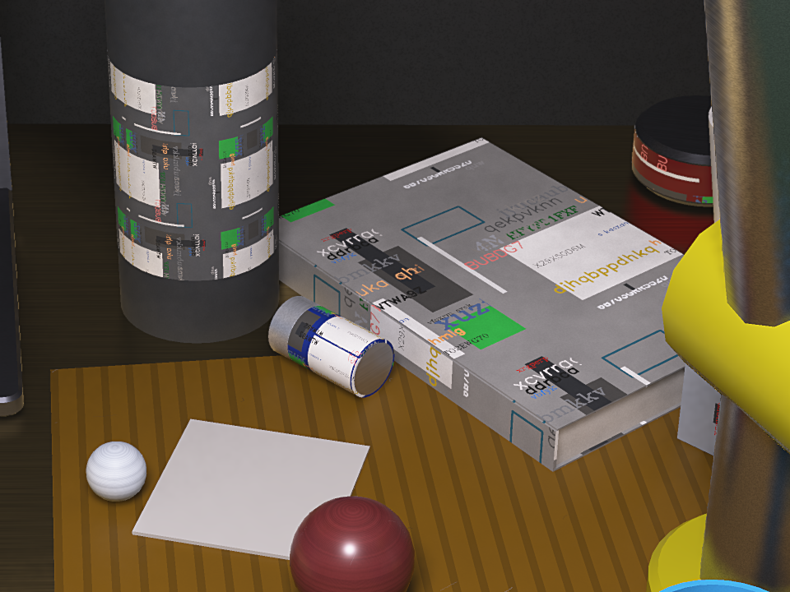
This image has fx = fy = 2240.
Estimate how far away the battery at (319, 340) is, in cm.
118.9
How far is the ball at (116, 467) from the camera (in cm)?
104.5
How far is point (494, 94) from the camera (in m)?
1.592
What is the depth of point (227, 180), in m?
1.163
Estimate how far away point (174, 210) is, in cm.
116.8
